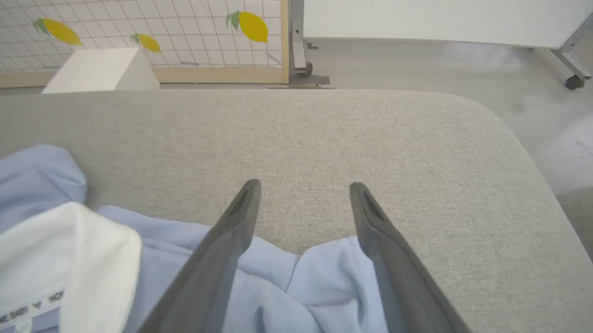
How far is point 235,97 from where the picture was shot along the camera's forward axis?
286 millimetres

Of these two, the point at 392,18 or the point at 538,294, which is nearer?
the point at 538,294

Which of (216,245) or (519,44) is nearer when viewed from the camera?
(216,245)

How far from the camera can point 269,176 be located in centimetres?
21.9

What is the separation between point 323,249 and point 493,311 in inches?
5.87

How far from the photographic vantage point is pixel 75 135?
0.24 metres

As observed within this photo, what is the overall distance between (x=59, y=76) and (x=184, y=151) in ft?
2.44

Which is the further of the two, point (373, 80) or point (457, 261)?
point (373, 80)

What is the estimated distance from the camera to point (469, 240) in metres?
0.21

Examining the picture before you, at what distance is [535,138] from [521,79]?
31.4 centimetres

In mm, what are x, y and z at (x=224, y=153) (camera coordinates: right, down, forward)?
(-74, -12, 233)

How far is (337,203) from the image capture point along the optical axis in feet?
0.69

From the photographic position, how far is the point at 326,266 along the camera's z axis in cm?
17.2

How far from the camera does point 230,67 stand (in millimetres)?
759

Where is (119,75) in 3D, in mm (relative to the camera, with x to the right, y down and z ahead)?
(-503, -256, 626)

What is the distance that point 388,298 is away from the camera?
66 millimetres

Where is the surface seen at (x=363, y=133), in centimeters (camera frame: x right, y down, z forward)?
(7.6, -3.6, 25.9)

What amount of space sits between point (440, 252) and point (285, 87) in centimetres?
71.8

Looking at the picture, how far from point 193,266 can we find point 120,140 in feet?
0.80

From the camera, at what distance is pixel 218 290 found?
63 mm

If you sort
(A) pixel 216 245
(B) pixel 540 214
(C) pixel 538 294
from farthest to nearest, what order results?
(B) pixel 540 214 > (C) pixel 538 294 > (A) pixel 216 245

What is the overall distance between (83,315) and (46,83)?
112.6 centimetres

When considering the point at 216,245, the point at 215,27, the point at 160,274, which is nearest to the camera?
the point at 216,245
